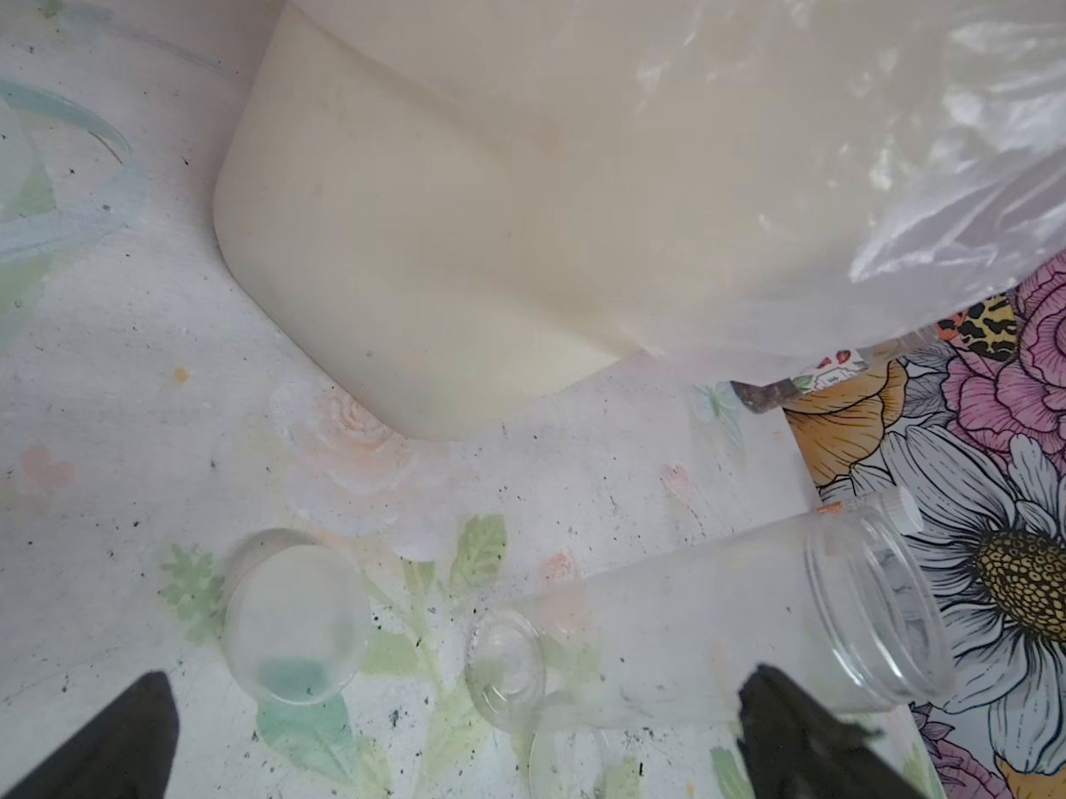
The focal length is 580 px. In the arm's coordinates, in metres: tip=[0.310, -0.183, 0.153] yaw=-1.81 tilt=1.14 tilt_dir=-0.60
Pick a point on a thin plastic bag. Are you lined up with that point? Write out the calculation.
Thin plastic bag: pixel (813, 99)
Going straight down, the gripper lands at: (199, 731)
Error right in the image ≈ 0.033 m
Error up in the image ≈ 0.099 m
Image right, in the arm's axes = (cos(yaw), sin(yaw)) = (cos(-1.81), sin(-1.81)) = (-0.237, -0.972)
Image up, in the arm's axes = (-sin(yaw), cos(yaw)) = (0.972, -0.237)
Move = error right × image right + error up × image up = 0.033 × (-0.237, -0.972) + 0.099 × (0.972, -0.237) = (0.088, -0.056) m
Target = tip + move = (0.310, -0.183) + (0.088, -0.056) = (0.398, -0.239) m
Length of the move = √(0.088² + (-0.056)²) = 0.104 m
Lined up (within 0.02 m)? 0.104 ≥ 0.02, so no
